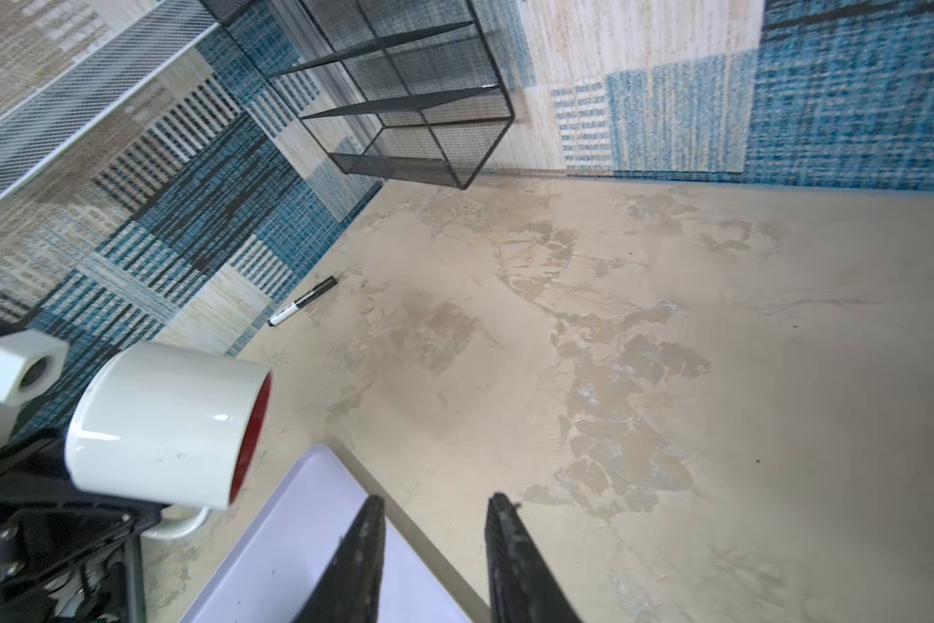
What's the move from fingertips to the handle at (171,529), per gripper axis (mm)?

The fingertips need to go 171 millimetres to the left, 135 millimetres down and 90 millimetres forward.

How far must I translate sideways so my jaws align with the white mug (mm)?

It comes to 142 millimetres to the left.

